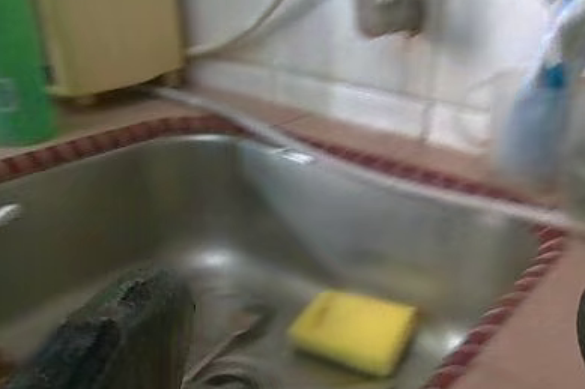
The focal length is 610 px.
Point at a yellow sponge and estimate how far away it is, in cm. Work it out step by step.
Position in the image: (354, 329)
Opposite edges: (297, 317), (405, 344)
Apparent size = √((405 − 297)² + (344 − 317)²) = 111 px
Physical size ≈ 10.1 cm
Distance = focal length × physical size / apparent size = 610 × 10.1 / 111 = 55.5 cm
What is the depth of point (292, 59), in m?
0.621
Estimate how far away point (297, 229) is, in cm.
58.2
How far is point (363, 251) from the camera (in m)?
0.541
